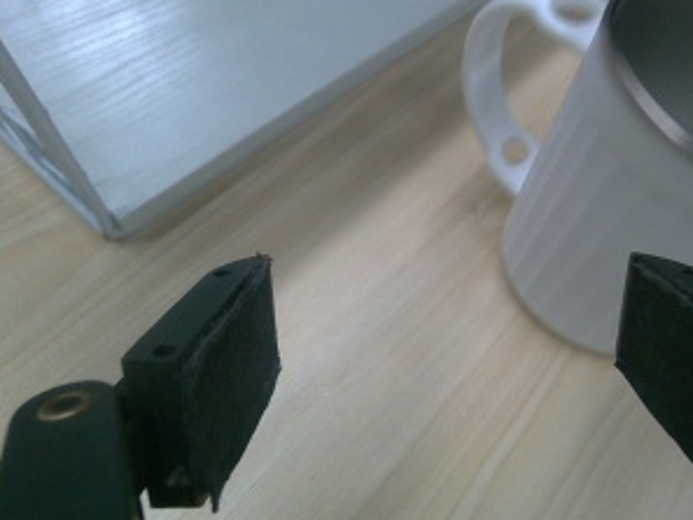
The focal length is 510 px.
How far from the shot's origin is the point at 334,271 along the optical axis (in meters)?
0.197

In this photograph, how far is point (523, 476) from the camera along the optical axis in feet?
0.532

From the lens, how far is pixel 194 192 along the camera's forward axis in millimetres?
205

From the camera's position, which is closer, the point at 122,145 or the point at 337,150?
the point at 122,145

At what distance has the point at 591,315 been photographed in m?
0.162

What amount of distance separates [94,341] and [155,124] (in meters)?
0.087

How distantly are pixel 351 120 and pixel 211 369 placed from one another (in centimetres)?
18.3

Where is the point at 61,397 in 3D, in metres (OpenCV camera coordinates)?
(-0.036, 0.018, 0.069)

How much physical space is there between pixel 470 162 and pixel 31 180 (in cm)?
18.1

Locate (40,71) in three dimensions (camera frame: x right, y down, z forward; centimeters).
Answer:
(-12.5, -7.8, 22.1)

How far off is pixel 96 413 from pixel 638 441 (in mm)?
174

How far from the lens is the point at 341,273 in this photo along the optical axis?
0.645ft

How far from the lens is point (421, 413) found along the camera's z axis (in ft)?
0.562

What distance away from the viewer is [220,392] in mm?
77

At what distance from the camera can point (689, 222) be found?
0.364ft

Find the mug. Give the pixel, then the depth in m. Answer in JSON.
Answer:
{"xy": [675, 173], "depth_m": 0.104}

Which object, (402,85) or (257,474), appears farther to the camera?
(402,85)

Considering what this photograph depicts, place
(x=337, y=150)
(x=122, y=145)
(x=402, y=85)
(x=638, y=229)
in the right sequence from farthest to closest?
(x=402, y=85), (x=337, y=150), (x=122, y=145), (x=638, y=229)
